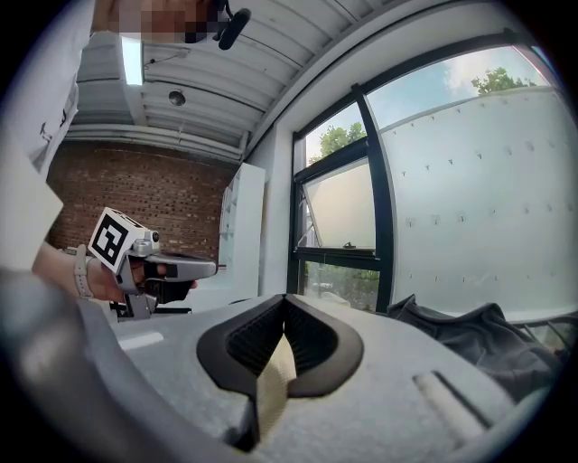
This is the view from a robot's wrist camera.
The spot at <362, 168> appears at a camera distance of 0.96 meters.
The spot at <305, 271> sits 1.39 meters from the camera.
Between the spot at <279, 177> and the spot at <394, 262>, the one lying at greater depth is the spot at <279, 177>.
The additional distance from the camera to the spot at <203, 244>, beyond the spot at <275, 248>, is 0.55 meters.
